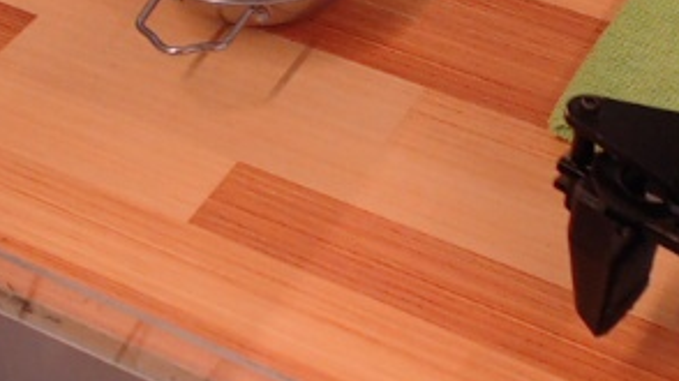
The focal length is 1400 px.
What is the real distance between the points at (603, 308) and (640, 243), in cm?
2.0
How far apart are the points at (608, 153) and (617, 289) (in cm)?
4.3
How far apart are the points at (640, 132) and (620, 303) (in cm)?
6.2
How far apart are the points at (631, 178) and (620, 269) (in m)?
0.029
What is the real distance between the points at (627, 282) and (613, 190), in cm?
4.1
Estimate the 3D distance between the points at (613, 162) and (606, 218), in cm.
1.5
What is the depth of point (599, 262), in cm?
37.3
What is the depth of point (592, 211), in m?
0.364
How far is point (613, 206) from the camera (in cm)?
36.3
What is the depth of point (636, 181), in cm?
37.0
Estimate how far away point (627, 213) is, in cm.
36.3
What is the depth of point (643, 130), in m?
0.359
